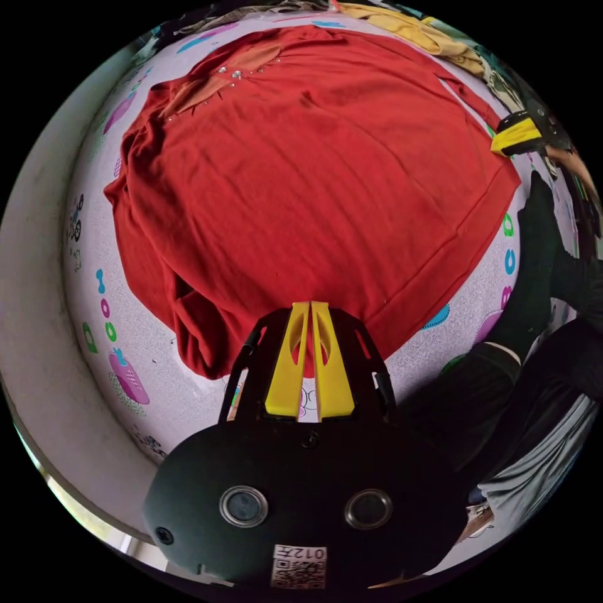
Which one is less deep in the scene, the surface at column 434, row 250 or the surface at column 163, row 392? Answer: The surface at column 434, row 250
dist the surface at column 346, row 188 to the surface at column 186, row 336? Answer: 0.216 metres
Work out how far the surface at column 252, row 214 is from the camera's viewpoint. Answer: 0.148 metres
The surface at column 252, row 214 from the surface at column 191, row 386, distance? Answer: 0.241 metres
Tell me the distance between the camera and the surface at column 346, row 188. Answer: 0.137 metres
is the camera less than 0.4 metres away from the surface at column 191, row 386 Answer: Yes
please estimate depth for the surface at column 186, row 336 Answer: 0.163 metres
